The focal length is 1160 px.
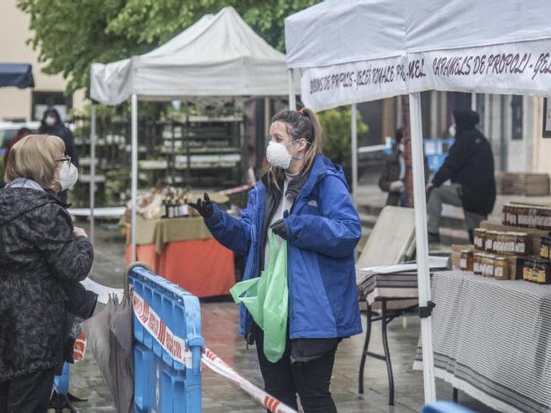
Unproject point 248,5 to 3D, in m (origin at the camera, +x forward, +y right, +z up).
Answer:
(17.98, -0.42, 3.11)

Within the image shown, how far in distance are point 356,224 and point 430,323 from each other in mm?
1199

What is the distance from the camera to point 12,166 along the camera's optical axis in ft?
17.1

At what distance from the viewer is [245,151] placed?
61.0 feet

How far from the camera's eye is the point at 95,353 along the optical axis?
19.0 ft

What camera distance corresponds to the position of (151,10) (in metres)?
18.0

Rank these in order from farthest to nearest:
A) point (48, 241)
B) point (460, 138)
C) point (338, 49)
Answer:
point (460, 138), point (338, 49), point (48, 241)

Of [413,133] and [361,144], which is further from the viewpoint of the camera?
[361,144]

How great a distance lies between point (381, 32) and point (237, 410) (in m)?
2.63

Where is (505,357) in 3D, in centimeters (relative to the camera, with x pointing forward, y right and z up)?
(657, 130, -86)

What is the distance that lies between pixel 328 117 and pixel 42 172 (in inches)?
817

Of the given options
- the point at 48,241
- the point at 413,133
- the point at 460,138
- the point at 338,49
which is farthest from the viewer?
the point at 460,138

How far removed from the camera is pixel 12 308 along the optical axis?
5.05m

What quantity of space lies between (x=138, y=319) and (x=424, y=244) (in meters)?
1.62

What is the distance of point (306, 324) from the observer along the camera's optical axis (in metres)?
5.03

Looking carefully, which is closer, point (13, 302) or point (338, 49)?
point (13, 302)

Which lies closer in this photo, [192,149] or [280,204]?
[280,204]

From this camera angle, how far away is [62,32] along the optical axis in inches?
799

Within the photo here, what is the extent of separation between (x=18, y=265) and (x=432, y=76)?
2296 millimetres

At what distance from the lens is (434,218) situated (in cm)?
1516

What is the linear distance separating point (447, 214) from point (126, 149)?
19.9 feet

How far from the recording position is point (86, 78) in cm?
1938

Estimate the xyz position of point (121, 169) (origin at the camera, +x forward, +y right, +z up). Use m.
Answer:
(21.48, -2.83, 0.68)
